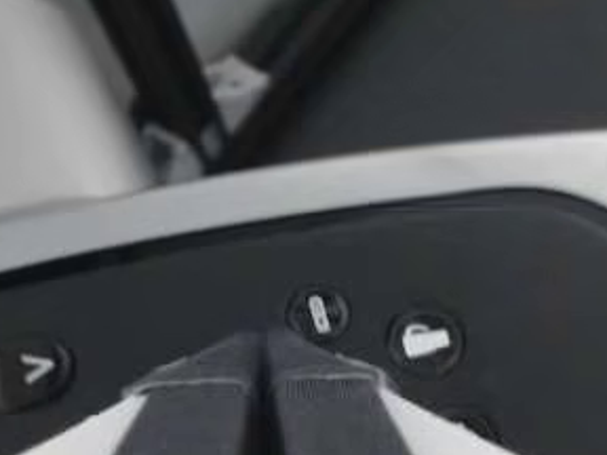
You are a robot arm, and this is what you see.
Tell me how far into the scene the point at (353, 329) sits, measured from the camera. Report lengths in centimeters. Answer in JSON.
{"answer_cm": 18.6}
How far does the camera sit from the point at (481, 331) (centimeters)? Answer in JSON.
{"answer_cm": 18.7}
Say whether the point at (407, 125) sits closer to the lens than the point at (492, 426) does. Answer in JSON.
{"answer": false}
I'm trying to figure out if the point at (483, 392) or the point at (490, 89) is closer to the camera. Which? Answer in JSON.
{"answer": "point at (483, 392)"}
